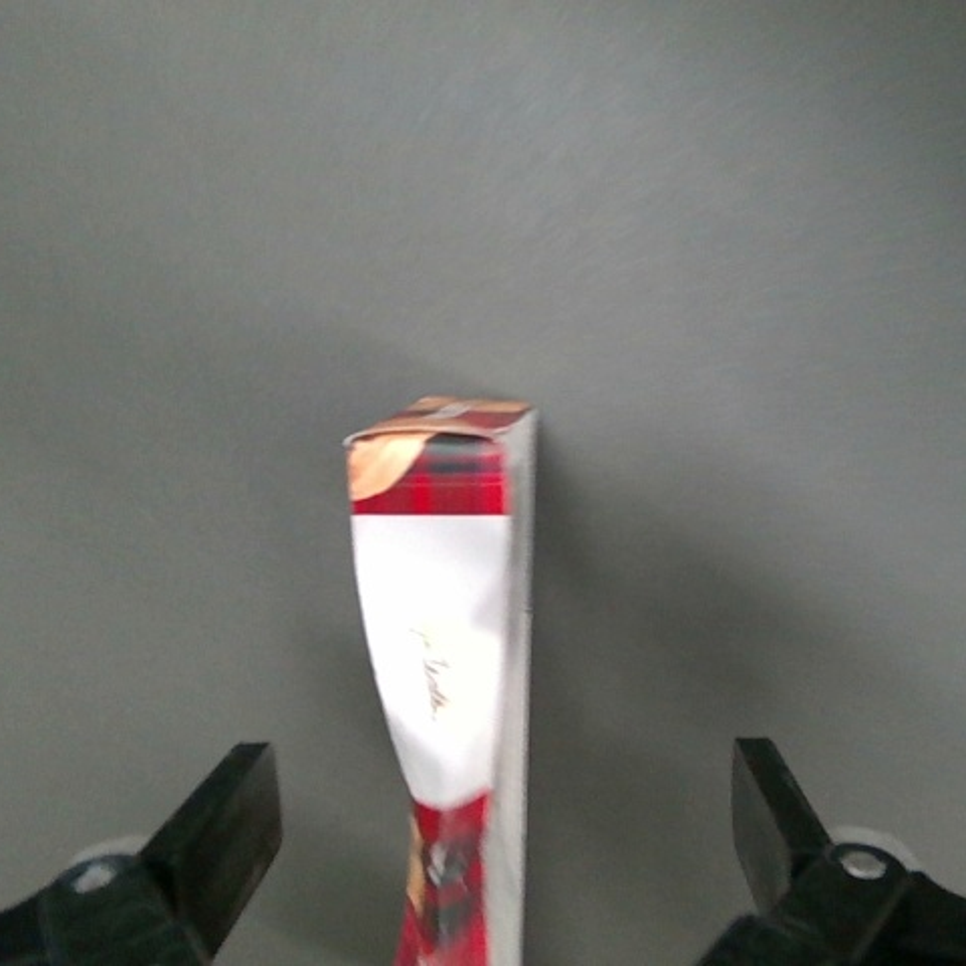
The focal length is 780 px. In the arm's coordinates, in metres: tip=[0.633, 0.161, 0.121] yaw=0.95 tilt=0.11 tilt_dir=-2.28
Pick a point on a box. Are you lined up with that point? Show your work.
Box: pixel (441, 665)
Going straight down, the gripper lands at: (558, 586)
Offset right in the image ≈ -0.020 m
Offset up in the image ≈ 0.004 m
Image right, in the arm's axes = (cos(yaw), sin(yaw)) = (cos(0.95), sin(0.95)) = (0.582, 0.813)
Image up, in the arm's axes = (-sin(yaw), cos(yaw)) = (-0.813, 0.582)
Move = offset right * image right + offset up * image up = -0.020 * (0.582, 0.813) + 0.004 * (-0.813, 0.582) = (-0.015, -0.014) m
New position = tip + move = (0.633, 0.161) + (-0.015, -0.014) = (0.618, 0.147) m
Length of the move = sqrt((-0.015)^2 + (-0.014)^2) = 0.021 m
Lined up (within 0.02 m)? 0.021 >= 0.02, so no
